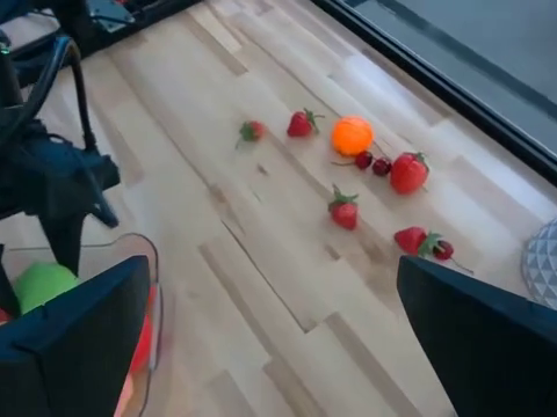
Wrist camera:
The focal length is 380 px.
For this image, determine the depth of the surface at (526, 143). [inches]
20.2 in

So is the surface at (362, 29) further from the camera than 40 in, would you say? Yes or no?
No

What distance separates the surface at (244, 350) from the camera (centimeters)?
40.0 cm

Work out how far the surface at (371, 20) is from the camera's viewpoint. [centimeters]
62.4 cm

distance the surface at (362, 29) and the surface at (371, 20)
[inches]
1.1 in

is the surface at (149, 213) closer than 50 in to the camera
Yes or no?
Yes

